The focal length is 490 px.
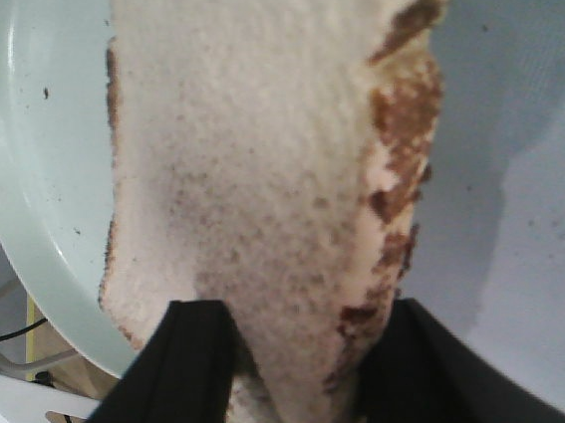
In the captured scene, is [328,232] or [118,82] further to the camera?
[118,82]

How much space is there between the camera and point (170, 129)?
118 millimetres

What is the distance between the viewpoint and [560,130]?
106 mm

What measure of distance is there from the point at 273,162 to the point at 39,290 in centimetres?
16.6

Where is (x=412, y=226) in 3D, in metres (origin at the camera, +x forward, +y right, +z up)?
(0.129, 0.034, -0.004)

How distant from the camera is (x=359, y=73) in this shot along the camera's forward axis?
3.15 inches

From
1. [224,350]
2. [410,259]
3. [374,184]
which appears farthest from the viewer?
[410,259]

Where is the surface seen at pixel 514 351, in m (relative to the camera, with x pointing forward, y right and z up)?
(0.120, 0.056, -0.034)

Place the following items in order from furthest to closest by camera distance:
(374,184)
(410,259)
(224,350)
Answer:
1. (410,259)
2. (224,350)
3. (374,184)

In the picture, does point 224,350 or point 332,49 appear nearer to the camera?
point 332,49

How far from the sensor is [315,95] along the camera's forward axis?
0.282ft

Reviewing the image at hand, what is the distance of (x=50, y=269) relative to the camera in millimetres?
222

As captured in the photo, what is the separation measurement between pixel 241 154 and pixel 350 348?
0.145ft

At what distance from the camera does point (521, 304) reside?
4.61 inches

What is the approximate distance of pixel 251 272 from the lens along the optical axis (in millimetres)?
106

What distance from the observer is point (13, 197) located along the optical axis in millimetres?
227

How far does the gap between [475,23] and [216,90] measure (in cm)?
6.0

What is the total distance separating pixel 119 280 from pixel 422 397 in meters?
0.10

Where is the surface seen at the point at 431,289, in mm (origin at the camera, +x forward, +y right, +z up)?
(129, 39, -20)

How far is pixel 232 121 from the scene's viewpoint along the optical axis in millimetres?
102

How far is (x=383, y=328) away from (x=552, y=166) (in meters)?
0.05

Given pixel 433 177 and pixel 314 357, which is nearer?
pixel 314 357

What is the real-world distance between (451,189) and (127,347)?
0.463ft
